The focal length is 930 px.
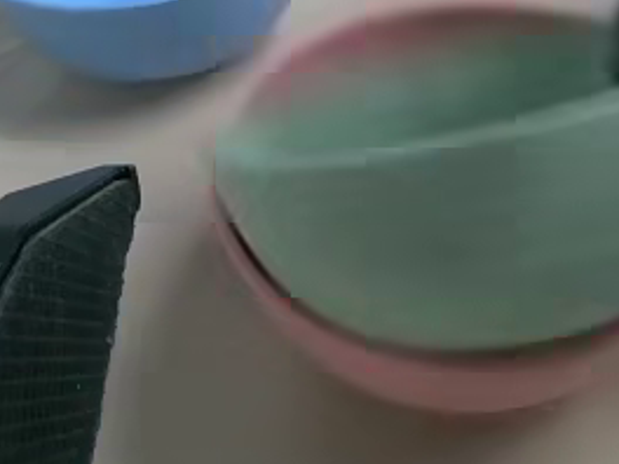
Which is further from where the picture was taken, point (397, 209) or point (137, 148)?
point (137, 148)

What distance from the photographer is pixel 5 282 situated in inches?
2.85

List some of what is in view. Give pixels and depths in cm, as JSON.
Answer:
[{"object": "pink bowl", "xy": [460, 371], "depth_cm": 20.0}]

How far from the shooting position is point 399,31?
0.942 feet

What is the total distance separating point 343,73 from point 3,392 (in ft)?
0.73

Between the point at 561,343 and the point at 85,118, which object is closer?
the point at 561,343

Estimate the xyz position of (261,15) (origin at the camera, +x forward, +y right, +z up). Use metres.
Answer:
(0.346, -0.018, 0.082)

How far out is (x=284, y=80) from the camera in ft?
0.91

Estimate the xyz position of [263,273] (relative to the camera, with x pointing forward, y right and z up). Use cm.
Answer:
(21.9, -1.0, -0.9)

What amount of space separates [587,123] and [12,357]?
118 millimetres

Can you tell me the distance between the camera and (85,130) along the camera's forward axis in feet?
1.18

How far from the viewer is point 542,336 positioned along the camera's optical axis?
18.9 centimetres

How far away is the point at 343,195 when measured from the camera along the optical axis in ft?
0.60

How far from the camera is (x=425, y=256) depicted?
0.596ft

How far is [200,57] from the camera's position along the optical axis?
35.0cm

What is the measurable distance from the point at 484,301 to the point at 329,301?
3.5 centimetres

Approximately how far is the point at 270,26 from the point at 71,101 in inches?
3.37
